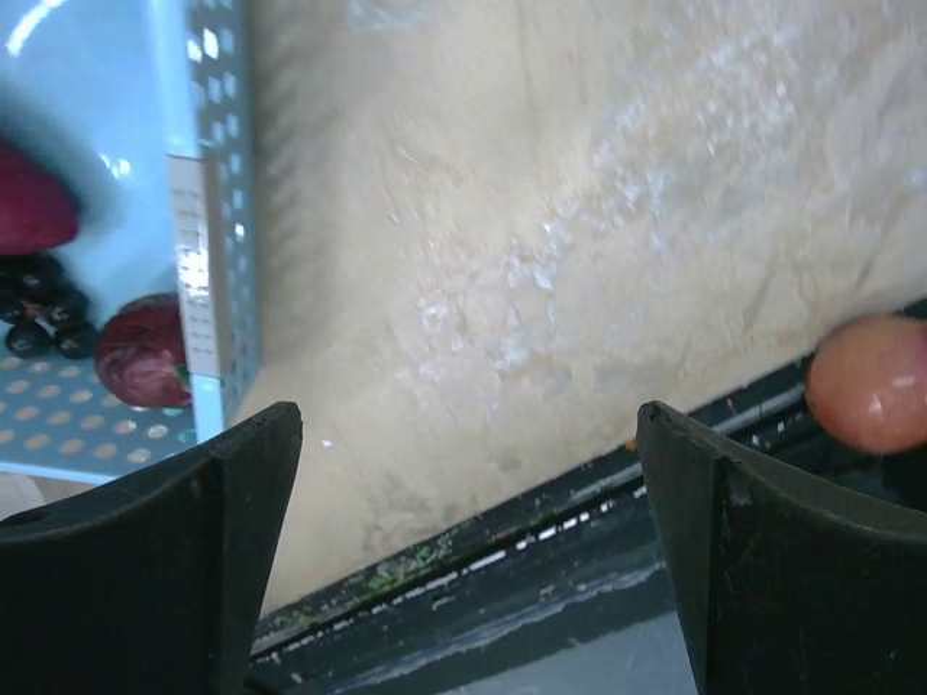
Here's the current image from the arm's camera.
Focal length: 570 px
Estimate how far the blue basket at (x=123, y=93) sits to the left or right of the gripper tips.
(A) 5.7 inches to the left (B) 5.7 inches to the right
A
how much further forward from the gripper tips to the blue basket
(A) 3.5 inches (B) 5.9 inches
B
